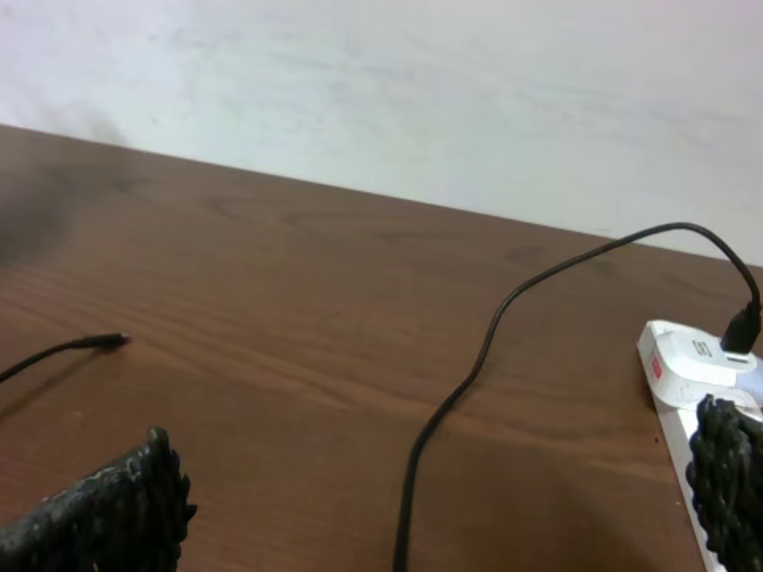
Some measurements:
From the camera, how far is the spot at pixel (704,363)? 32cm
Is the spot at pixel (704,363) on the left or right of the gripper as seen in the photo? right
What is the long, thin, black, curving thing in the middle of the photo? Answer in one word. Cable
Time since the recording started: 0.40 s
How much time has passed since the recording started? 0.40 s
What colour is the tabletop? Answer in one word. Brown
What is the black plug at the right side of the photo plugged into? It is plugged into the white power strip lying on the table.
